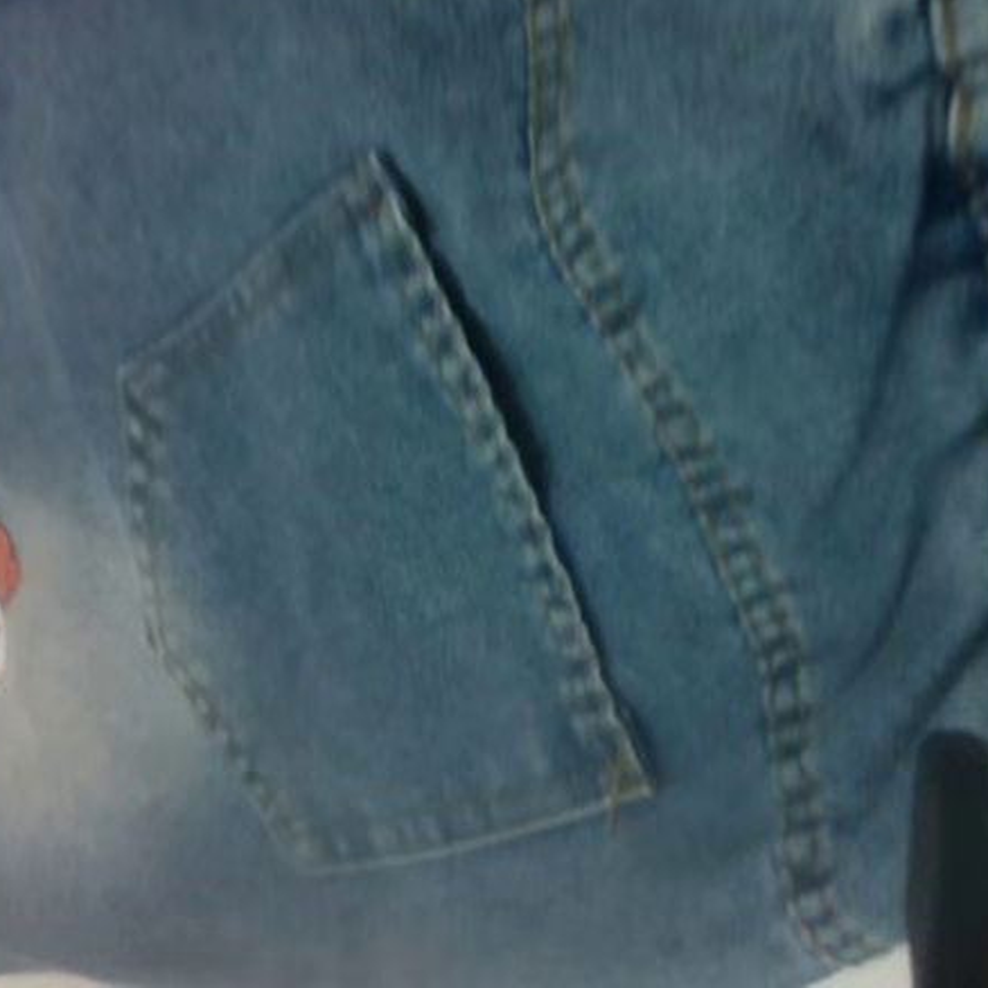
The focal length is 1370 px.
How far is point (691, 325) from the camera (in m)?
0.19
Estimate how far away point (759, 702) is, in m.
0.21
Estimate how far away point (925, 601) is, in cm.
17.7
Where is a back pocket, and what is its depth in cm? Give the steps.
Position in the image: (368, 625)
Edges: (226, 284), (460, 849)
Size in the image = √((460 - 226)² + (849 - 284)²) = 612 px
Real size ≈ 11.8 cm
Distance from the camera = focal length · real size / size in the image = 1370 · 11.8 / 612 = 26.4 cm
